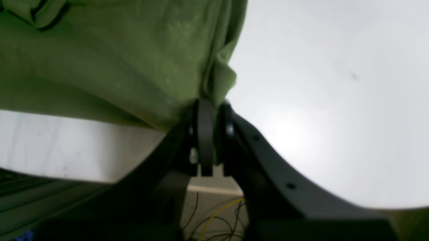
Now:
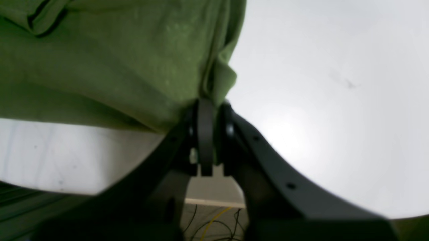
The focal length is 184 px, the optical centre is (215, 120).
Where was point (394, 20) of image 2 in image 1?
[398, 16]
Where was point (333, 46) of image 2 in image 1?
[336, 42]
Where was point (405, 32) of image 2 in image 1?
[409, 28]
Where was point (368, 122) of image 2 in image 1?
[370, 118]
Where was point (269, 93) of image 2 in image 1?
[272, 88]
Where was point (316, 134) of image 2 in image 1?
[318, 129]
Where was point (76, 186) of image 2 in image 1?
[81, 177]
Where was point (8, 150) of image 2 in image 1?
[14, 141]
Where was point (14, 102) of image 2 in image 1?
[21, 93]
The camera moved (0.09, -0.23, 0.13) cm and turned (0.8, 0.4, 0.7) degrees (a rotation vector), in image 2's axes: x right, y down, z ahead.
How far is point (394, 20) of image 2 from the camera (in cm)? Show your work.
Match in image 1: (398, 16)
Lens distortion: too large to triangulate
Estimated depth: about 12.2 cm
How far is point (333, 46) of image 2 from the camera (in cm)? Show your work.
Match in image 1: (336, 42)
Lens distortion: small
Corrected for the turn = (336, 42) rotated by (-0.8, -0.4, -0.7) degrees = (333, 44)
Parallax in y = 44 - 46 = -2 px, too small to triangulate
Estimated depth: about 12.2 cm
